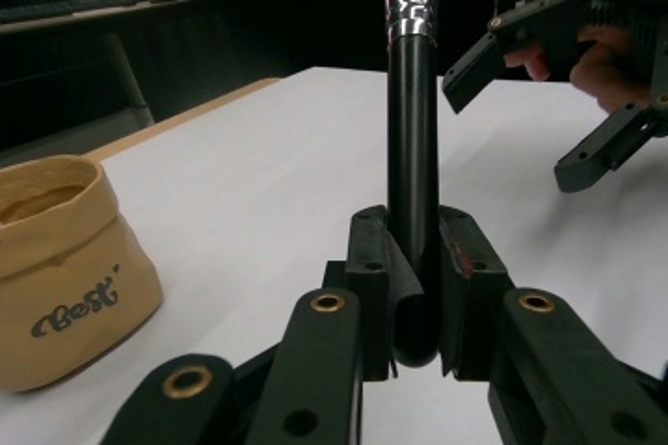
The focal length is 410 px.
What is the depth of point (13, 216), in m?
0.20
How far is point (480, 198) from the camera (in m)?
0.28
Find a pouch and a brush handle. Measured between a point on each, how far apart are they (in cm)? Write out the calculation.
Pouch: pixel (49, 269), depth ≈ 16.0 cm
Brush handle: pixel (414, 166), depth ≈ 8.5 cm
Difference in the image plane ≈ 14.1 cm
Depth difference = 16.0 - 8.5 = 7.5 cm
Straight-line distance = sqrt(difference in the image plane^2 + depth difference^2) = sqrt(14.1^2 + 7.5^2) = 16.0 cm
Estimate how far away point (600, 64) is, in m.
0.21
